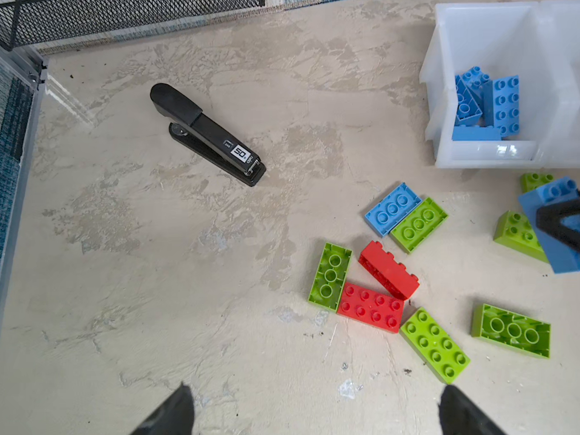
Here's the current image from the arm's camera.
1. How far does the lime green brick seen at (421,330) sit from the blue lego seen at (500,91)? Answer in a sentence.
Between the blue lego seen at (500,91) and the lime green brick seen at (421,330), the distance is 11.0 in.
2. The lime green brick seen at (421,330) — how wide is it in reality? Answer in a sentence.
Side to side, the width of the lime green brick seen at (421,330) is about 1.3 in.
